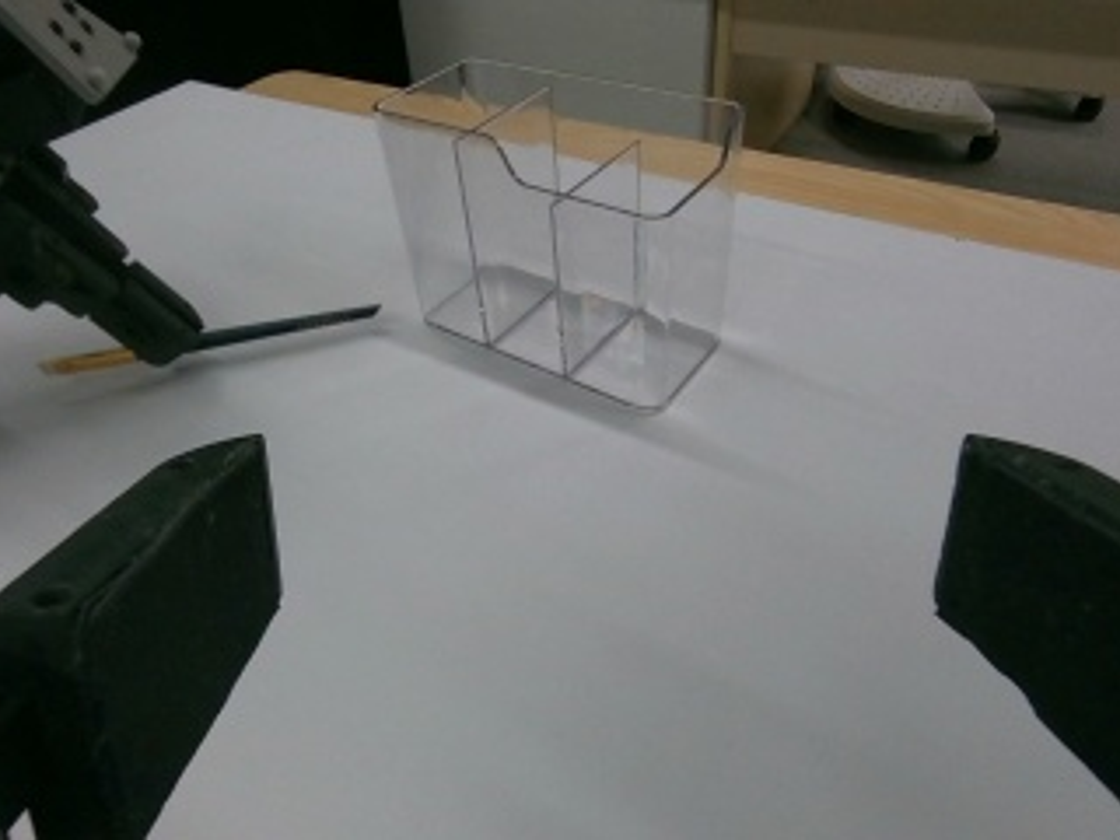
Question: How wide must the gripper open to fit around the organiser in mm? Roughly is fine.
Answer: 131 millimeters

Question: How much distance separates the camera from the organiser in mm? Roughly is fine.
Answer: 290 millimeters

